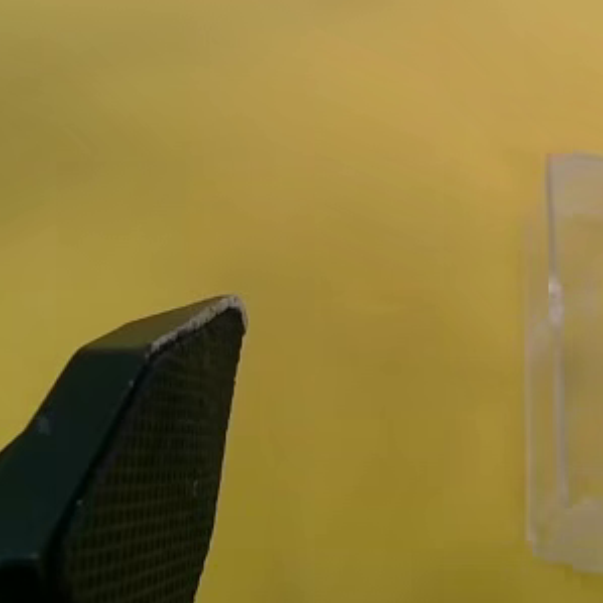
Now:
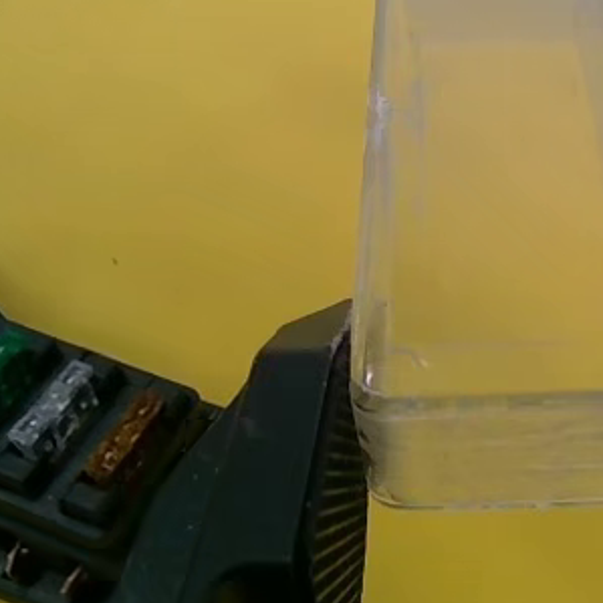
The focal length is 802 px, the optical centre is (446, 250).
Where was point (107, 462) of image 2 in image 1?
moved
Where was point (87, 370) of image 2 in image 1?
moved
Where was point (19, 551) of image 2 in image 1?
moved
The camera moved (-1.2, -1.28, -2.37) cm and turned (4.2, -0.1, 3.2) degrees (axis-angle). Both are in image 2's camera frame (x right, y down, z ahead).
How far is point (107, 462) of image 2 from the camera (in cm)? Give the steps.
Match in image 1: it moved, so can't triangulate
Depth by eye ≈ 14.7 cm
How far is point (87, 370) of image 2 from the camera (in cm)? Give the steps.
Match in image 1: it moved, so can't triangulate
Depth by eye ≈ 16.3 cm
